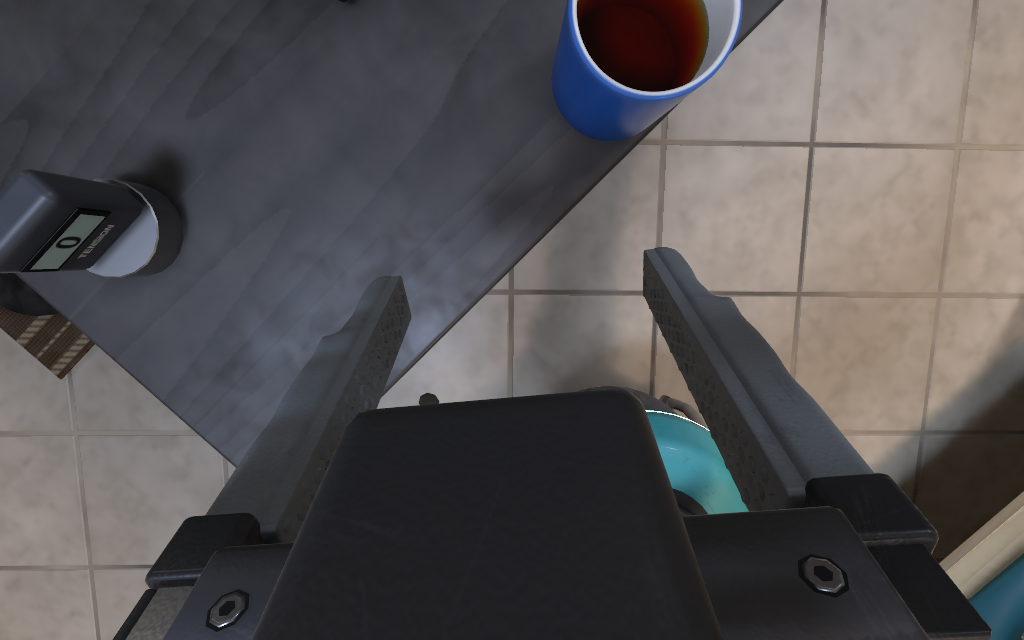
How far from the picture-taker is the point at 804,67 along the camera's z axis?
0.991m

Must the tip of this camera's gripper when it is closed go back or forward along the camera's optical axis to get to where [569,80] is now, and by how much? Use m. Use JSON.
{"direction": "forward", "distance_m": 0.092}

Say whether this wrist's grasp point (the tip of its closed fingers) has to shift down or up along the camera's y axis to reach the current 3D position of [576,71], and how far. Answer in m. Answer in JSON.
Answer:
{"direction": "up", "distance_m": 0.110}

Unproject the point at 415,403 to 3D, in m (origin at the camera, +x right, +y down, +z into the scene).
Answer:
(-0.209, 0.181, 1.060)

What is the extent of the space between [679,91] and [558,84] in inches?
3.31

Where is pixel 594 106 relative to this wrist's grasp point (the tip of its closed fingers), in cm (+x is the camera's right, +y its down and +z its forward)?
(4.0, -10.1, 9.1)

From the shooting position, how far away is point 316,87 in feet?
1.026

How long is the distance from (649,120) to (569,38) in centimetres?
6.9

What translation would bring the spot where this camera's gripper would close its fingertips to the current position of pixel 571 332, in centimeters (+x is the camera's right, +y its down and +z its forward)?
(12.4, 3.9, 88.1)

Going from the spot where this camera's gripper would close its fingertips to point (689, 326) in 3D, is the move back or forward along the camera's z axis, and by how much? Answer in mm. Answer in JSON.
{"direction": "back", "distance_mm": 50}

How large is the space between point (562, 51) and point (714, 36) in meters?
0.075

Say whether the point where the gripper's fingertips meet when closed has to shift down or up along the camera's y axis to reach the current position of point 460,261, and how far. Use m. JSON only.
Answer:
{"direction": "up", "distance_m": 0.027}

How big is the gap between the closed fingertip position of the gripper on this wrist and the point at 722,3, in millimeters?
181

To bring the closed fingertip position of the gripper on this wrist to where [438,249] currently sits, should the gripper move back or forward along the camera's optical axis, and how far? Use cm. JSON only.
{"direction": "forward", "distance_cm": 16.0}

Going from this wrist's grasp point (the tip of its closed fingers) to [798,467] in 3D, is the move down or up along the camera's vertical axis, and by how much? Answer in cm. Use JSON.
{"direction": "down", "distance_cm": 3.6}

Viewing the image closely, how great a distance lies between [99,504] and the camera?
1069 mm

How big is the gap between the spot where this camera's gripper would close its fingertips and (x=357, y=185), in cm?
20.1

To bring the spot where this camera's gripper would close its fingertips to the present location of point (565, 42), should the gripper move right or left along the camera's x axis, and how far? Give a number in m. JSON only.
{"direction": "right", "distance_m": 0.022}

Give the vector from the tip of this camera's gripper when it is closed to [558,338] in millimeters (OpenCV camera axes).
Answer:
(96, 52, 882)

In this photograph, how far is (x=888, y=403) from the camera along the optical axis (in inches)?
42.91
